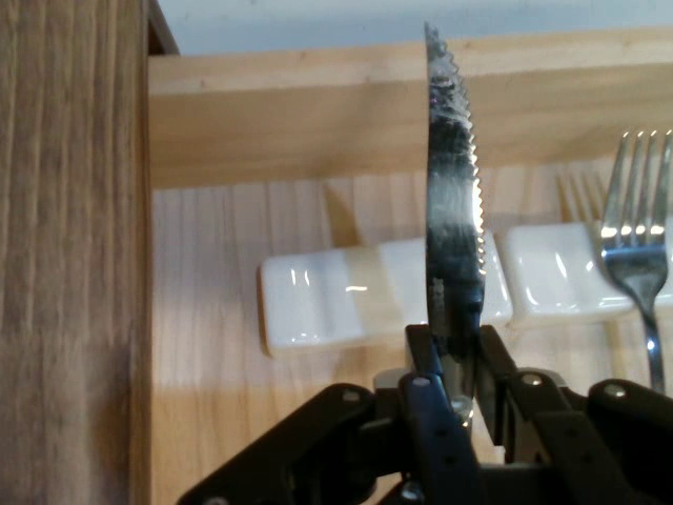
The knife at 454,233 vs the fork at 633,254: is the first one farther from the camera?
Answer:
no
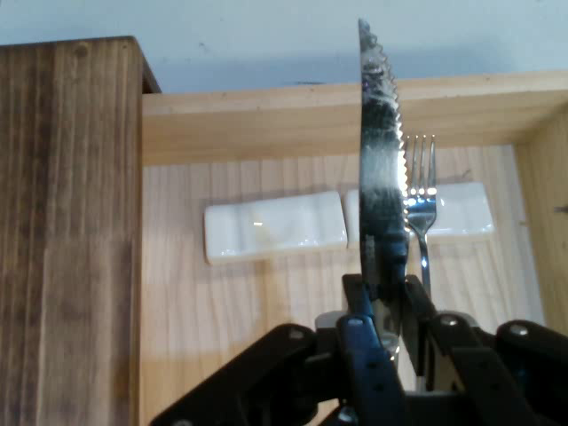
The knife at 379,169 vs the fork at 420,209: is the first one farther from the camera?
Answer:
no
